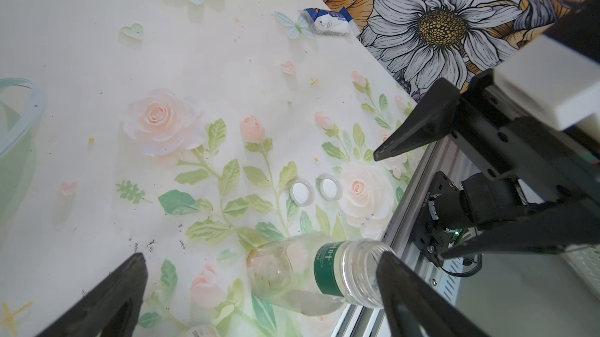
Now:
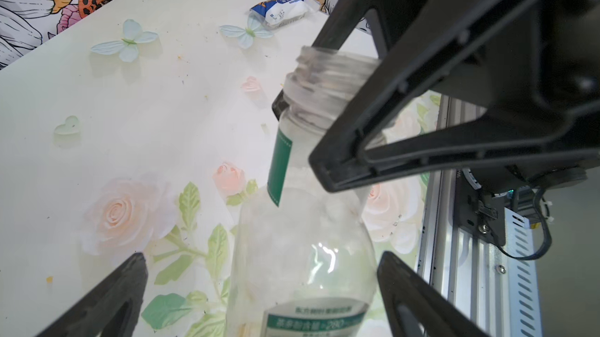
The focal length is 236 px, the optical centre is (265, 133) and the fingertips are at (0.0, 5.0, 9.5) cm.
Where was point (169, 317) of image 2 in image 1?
[179, 209]
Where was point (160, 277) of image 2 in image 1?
[180, 177]
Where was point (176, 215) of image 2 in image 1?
[204, 138]
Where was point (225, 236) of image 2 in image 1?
[237, 170]
